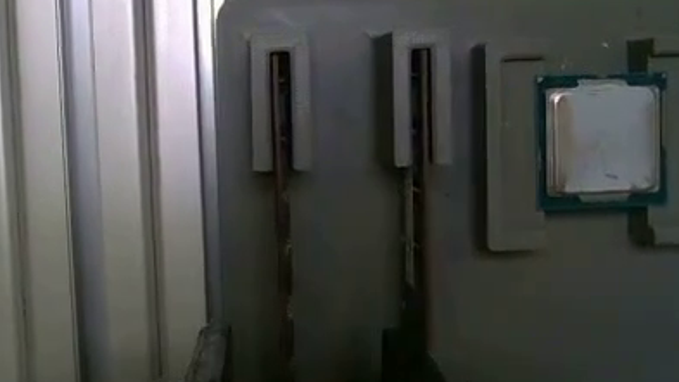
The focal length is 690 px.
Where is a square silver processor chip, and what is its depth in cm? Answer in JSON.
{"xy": [602, 137], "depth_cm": 18.4}
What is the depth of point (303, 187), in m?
0.193
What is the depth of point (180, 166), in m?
0.201
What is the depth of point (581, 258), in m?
0.197
